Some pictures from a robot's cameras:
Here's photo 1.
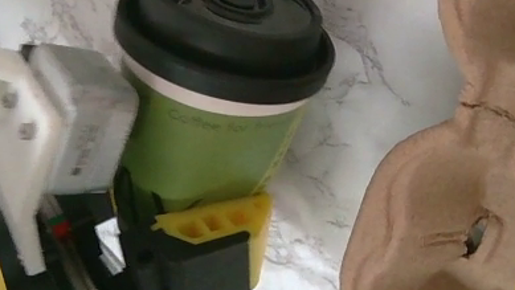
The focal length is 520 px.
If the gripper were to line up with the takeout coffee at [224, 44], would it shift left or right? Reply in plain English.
Confirmed: left.
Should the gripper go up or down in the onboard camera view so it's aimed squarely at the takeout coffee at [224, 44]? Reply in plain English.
Move the hand up.
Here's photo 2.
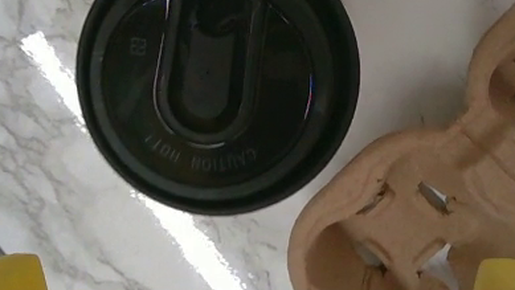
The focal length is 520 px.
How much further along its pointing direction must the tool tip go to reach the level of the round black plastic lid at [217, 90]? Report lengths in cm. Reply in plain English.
It's 6.4 cm.
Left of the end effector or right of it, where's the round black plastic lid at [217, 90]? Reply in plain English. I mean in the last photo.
Left, that's it.
